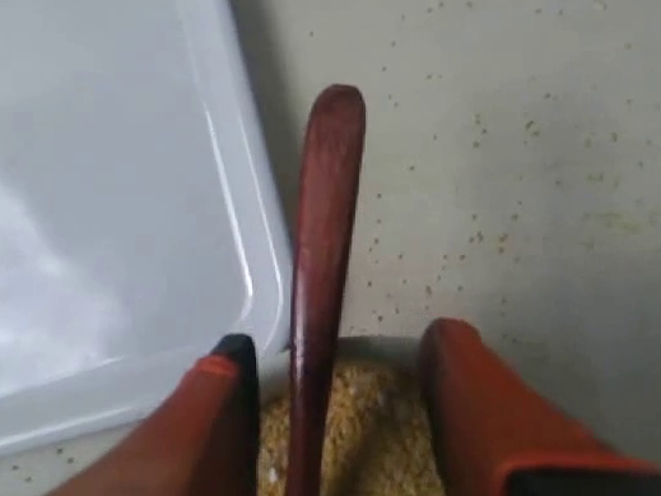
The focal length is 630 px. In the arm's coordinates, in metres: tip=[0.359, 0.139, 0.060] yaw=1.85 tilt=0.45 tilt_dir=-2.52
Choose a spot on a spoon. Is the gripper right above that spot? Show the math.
Spoon: at (308, 337)
Where the gripper would land: (364, 353)
Gap right in the picture ≈ -0.005 m
Gap up in the picture ≈ 0.010 m
Picture right, in the arm's axes = (cos(yaw), sin(yaw)) = (cos(1.85), sin(1.85)) = (-0.276, 0.961)
Picture up, in the arm's axes = (-sin(yaw), cos(yaw)) = (-0.961, -0.276)
Move = gap right * picture right + gap up * picture up = -0.005 * (-0.276, 0.961) + 0.010 * (-0.961, -0.276) = (-0.008, -0.008) m
Goal = tip + move = (0.359, 0.139) + (-0.008, -0.008) = (0.351, 0.131) m
Length of the move = sqrt((-0.008)^2 + (-0.008)^2) = 0.011 m
Lined up (within 0.02 m)? 0.011 < 0.02, so yes
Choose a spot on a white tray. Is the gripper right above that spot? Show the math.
White tray: at (107, 233)
Where the gripper would land: (364, 353)
Gap right in the picture ≈ -0.094 m
Gap up in the picture ≈ 0.029 m
Picture right, in the arm's axes = (cos(yaw), sin(yaw)) = (cos(1.85), sin(1.85)) = (-0.276, 0.961)
Picture up, in the arm's axes = (-sin(yaw), cos(yaw)) = (-0.961, -0.276)
Move = gap right * picture right + gap up * picture up = -0.094 * (-0.276, 0.961) + 0.029 * (-0.961, -0.276) = (-0.002, -0.098) m
Goal = tip + move = (0.359, 0.139) + (-0.002, -0.098) = (0.357, 0.041) m
Length of the move = sqrt((-0.002)^2 + (-0.098)^2) = 0.098 m
Lined up (within 0.02 m)? 0.098 >= 0.02, so no
